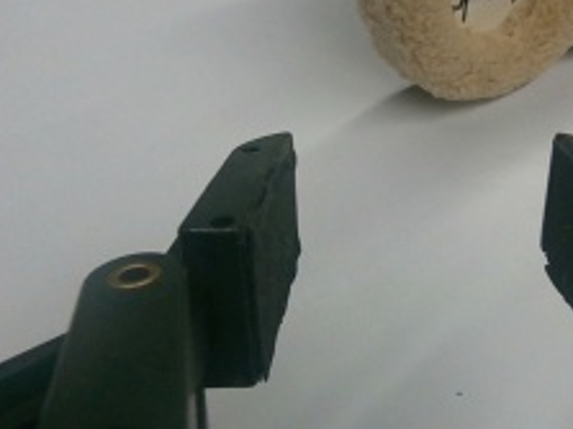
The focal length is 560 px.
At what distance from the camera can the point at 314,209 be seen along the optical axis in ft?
0.63

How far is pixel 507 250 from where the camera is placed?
185mm

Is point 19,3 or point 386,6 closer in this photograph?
point 386,6

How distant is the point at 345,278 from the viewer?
0.18 m

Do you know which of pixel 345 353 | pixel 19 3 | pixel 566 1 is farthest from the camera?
pixel 19 3

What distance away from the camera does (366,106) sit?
0.723ft

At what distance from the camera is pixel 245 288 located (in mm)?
83

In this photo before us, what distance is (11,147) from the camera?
0.20 metres

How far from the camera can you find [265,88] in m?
0.22

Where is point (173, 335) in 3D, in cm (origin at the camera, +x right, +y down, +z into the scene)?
(-1.3, 1.4, 7.0)

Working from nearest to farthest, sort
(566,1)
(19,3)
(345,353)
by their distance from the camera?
(345,353) < (566,1) < (19,3)

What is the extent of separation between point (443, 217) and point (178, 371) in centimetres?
14.5

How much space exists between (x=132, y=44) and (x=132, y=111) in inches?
1.42

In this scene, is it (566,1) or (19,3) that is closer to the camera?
(566,1)

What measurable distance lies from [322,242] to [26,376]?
0.383 ft

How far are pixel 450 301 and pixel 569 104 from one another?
0.12 meters

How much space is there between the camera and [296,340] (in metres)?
0.16

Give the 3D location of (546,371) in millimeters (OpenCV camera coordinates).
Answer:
(79, 48, 161)

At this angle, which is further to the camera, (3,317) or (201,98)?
(201,98)

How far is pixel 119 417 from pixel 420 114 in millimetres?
186

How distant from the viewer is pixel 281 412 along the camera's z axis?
6.00 inches

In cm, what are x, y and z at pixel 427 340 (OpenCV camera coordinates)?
(4.3, 3.8, 16.5)
